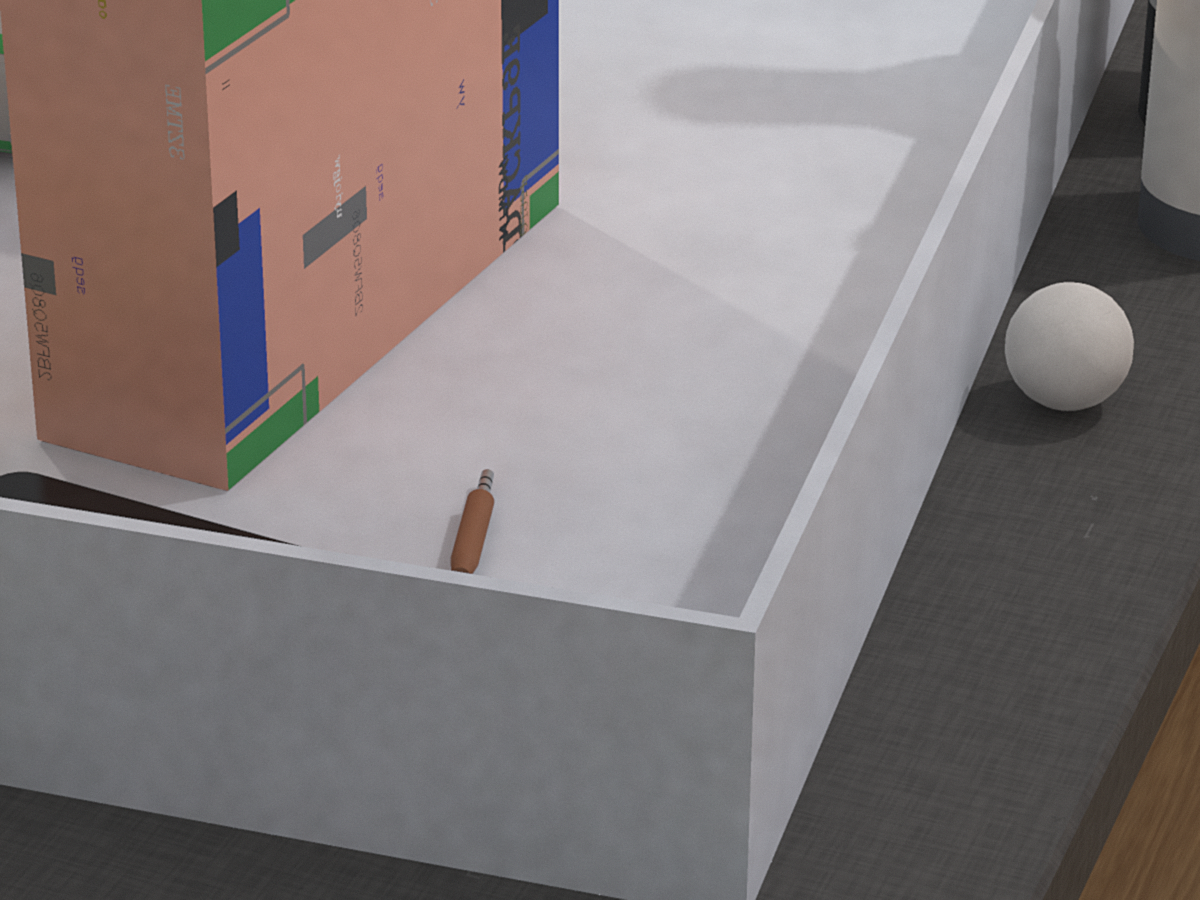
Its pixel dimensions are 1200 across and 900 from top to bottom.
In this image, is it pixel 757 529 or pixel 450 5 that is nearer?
pixel 757 529

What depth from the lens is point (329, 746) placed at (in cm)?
77.6

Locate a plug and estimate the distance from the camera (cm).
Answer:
(473, 526), 89.0 cm

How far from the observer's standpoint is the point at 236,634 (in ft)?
2.520

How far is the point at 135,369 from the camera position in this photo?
913 mm

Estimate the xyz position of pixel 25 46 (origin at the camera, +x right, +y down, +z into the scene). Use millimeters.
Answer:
(-144, -101, 880)

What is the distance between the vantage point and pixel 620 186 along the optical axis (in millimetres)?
1079

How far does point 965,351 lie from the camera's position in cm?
95.6

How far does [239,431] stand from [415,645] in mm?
175

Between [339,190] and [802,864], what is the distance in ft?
0.817

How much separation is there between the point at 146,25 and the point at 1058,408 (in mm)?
272

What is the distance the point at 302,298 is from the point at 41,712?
0.174 meters

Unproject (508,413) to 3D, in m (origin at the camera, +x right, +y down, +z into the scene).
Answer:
(-0.025, -0.010, 0.955)

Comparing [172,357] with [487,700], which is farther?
[172,357]

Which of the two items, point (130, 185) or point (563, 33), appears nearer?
point (130, 185)

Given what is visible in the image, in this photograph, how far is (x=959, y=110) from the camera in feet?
3.705

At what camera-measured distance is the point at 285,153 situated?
0.904 meters

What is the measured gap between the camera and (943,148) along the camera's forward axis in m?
1.104
